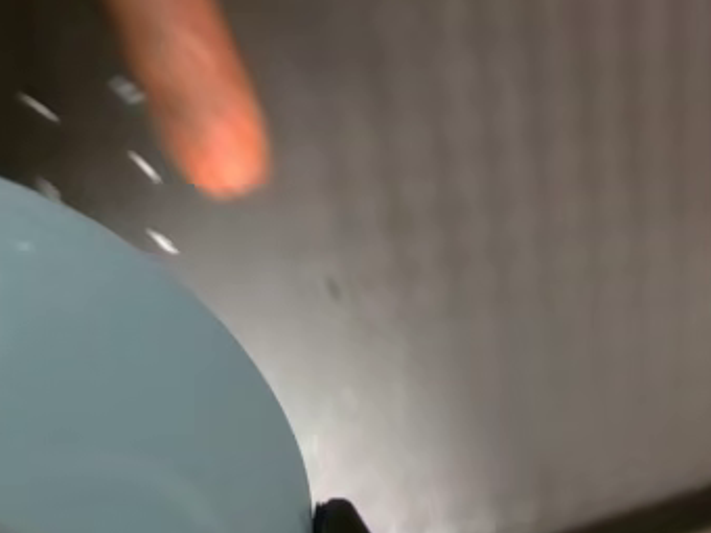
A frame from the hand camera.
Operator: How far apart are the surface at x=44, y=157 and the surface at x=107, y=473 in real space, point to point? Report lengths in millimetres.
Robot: 150mm
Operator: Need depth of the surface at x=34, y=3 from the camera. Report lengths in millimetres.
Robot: 178mm
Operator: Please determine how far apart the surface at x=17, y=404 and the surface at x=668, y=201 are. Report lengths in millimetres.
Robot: 239mm
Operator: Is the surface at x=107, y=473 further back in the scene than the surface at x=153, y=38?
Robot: No
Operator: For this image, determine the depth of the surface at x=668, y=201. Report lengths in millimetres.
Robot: 250mm
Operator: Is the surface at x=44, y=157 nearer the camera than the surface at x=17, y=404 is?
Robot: No
